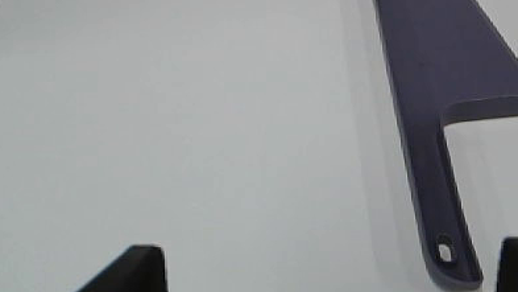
Teleop check — nudging the hand 70 cm forward, would it still be short of the dustpan at (x=454, y=60)? Yes or no?
no
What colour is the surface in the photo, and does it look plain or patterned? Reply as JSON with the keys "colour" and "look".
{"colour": "white", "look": "plain"}
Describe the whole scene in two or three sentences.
A dark, flat object with a narrow handle lies on a plain white surface at the right side of the view, partly cut off by the edge. The handle has a small hole near its end. Black gripper tips show at the bottom left and bottom right corners.
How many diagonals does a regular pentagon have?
Five diagonals
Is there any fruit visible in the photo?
No, there is no fruit in view.
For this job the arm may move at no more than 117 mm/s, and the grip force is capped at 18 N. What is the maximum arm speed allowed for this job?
The arm may move at no more than 117 mm/s.
For alignment with the dustpan at (x=454, y=60), would you move the gripper left or right?
Right!
